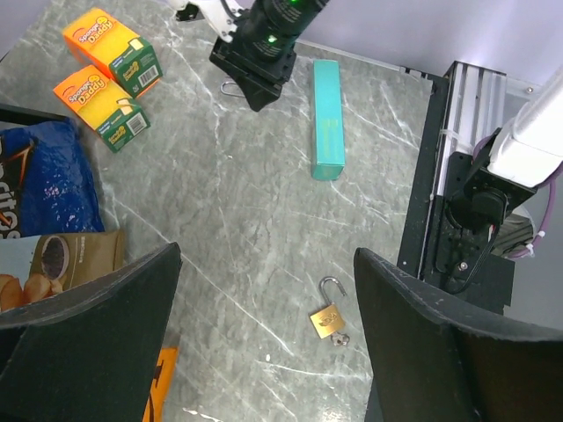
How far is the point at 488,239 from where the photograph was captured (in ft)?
1.607

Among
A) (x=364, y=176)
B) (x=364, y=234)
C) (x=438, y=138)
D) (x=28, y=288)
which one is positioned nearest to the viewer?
(x=28, y=288)

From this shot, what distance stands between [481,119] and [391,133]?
16.3 centimetres

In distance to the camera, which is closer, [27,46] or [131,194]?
[131,194]

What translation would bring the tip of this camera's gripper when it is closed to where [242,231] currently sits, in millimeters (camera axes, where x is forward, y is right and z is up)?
(339, -48, -8)

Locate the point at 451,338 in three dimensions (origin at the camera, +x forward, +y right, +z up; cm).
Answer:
(6.4, 3.2, -2.4)

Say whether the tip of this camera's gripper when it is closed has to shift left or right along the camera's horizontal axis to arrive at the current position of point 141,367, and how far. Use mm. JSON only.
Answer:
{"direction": "left", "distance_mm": 39}

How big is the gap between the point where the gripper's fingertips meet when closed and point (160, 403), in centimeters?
32.1

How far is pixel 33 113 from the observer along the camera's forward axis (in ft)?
1.566

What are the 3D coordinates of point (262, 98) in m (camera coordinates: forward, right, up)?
(0.478, -0.025, 0.159)

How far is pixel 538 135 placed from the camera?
32.2 cm

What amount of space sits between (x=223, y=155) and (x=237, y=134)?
4.3 centimetres

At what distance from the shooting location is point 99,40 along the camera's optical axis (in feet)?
1.668

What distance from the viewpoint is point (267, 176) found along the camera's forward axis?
0.520 metres

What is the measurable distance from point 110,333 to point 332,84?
1.664 ft

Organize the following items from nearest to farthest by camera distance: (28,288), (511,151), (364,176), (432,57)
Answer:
(511,151) → (28,288) → (364,176) → (432,57)

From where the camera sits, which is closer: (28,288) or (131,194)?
(28,288)

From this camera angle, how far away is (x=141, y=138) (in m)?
0.532

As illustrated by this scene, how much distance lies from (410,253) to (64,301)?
1.575 feet

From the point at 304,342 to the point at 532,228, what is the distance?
1.244ft

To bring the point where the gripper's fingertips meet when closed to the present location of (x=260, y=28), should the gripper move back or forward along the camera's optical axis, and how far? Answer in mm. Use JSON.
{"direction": "forward", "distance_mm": 231}

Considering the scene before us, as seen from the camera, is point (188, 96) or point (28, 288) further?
point (188, 96)

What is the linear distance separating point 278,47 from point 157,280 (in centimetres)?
35.2

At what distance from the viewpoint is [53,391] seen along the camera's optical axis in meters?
0.069

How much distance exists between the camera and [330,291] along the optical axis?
0.466m

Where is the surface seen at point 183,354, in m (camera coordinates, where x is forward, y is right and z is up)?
(0.429, -0.122, -0.178)

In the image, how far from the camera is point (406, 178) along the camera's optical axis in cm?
53.1
